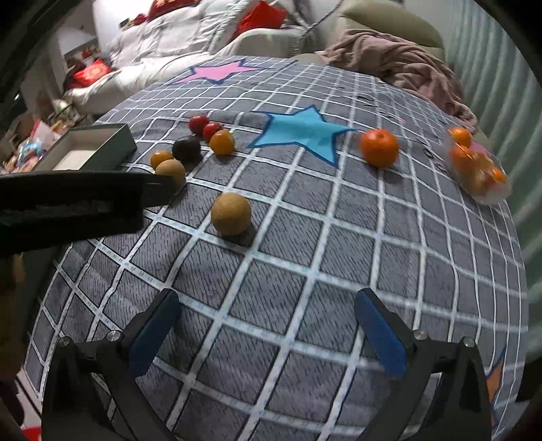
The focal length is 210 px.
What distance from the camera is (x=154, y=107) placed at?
0.26 m

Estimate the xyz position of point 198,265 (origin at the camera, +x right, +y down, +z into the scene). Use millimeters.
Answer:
(-41, 20, 123)

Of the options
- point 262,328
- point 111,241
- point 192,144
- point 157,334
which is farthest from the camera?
point 192,144

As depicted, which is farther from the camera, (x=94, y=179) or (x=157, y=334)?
(x=157, y=334)

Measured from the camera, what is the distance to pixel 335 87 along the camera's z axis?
11.55 inches

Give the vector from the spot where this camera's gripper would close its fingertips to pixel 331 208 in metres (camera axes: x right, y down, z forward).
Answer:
(0.046, -0.053, 0.015)

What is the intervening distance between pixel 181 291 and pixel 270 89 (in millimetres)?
306

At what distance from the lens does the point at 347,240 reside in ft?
0.43

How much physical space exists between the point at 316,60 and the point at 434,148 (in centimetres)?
69.4

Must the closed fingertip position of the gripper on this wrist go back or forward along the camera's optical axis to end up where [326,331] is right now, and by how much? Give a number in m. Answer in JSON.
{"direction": "back", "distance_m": 0.028}

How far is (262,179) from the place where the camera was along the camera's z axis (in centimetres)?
16.1

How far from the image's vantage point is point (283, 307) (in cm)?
10.9

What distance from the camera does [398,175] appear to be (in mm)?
167

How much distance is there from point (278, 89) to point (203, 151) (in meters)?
0.19

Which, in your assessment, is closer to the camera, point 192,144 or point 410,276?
point 410,276

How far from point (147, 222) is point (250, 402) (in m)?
0.14

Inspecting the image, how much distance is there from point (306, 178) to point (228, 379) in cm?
14.9

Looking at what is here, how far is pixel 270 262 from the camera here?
123mm

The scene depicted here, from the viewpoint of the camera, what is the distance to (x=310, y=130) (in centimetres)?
19.2

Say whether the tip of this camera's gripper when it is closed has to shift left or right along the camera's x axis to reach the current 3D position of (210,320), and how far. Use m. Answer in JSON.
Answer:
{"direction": "left", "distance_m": 0.031}

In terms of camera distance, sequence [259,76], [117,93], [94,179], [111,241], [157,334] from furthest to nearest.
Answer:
[117,93] > [259,76] > [111,241] > [157,334] > [94,179]

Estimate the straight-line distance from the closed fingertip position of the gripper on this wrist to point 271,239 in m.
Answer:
0.03

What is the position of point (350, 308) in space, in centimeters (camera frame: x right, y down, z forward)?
(4.9, 4.4, 10.7)

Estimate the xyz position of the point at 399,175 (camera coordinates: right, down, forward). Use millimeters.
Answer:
(129, -54, 167)

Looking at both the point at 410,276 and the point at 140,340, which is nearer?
the point at 140,340

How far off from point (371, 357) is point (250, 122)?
0.754 ft

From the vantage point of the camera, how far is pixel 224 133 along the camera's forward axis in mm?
167
